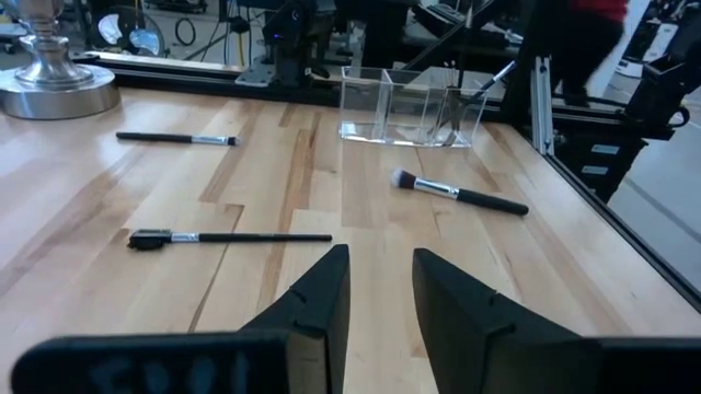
### sideways move needed to align with the fluffy grey-tipped brush seen at 405,181?
4.5 centimeters right.

### does the gripper need to shift right to line up with the brush handle seen at 471,197
(yes/no)
Yes.

### How far does the brush handle seen at 471,197 lie from the point of view of this shot?
36.9 centimeters.

